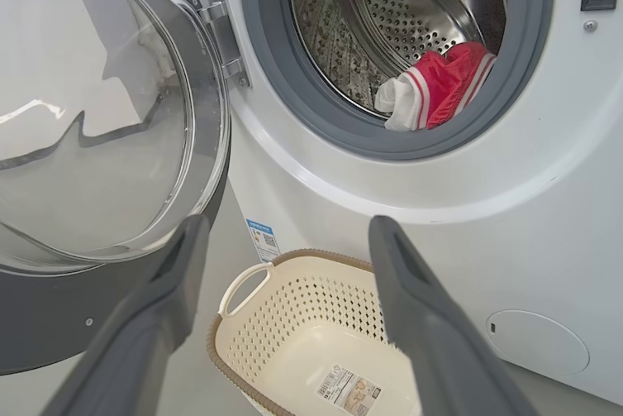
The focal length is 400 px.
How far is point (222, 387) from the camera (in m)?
0.579
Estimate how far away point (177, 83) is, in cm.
46.3
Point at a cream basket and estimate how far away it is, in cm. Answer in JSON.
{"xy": [299, 349], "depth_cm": 60.4}
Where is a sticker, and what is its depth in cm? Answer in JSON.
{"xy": [347, 390], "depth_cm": 52.6}
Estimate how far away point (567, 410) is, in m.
0.432
